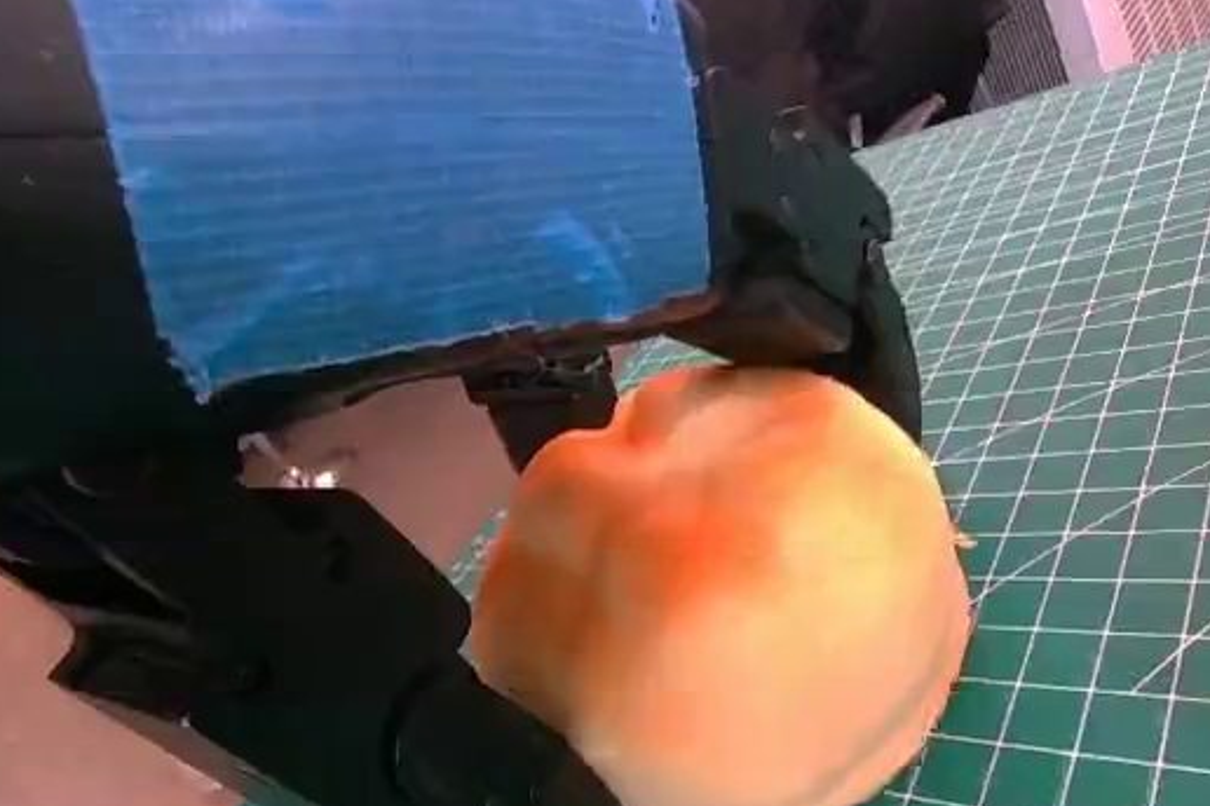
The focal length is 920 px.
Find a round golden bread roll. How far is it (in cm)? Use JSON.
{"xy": [725, 589], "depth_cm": 10.0}
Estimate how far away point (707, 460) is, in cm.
10.9
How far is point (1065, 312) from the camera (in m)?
0.186
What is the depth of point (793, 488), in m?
0.103
